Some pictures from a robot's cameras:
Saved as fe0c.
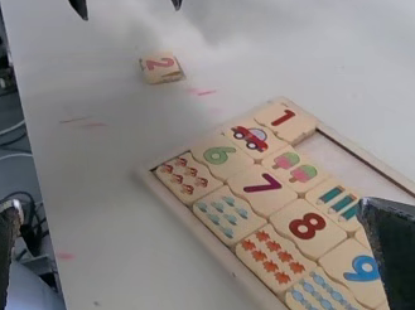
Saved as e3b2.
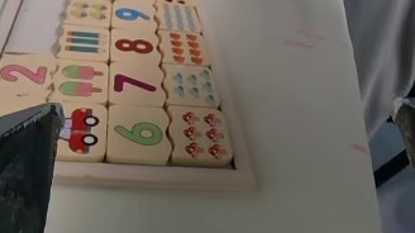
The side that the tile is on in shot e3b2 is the left.
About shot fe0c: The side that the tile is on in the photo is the right.
